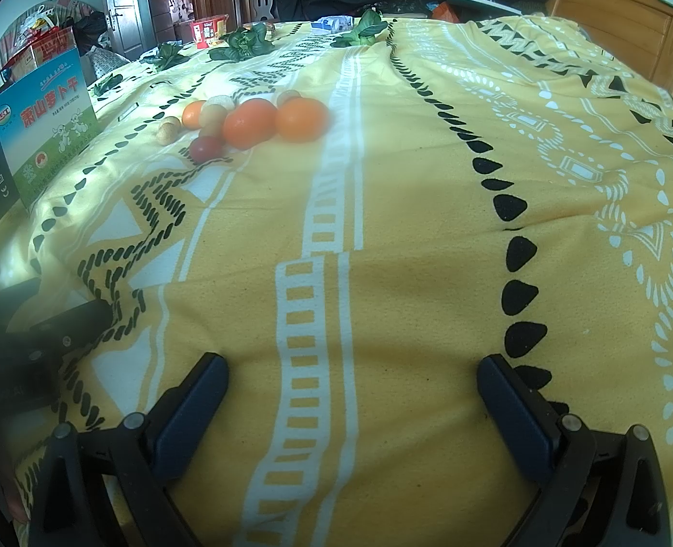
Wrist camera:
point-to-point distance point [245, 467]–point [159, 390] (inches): 1.7
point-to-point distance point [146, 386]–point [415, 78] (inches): 15.2
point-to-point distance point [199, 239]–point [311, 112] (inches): 4.7
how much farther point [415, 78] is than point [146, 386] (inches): 8.1
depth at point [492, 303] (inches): 4.1
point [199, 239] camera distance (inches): 5.2
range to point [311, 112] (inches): 7.3
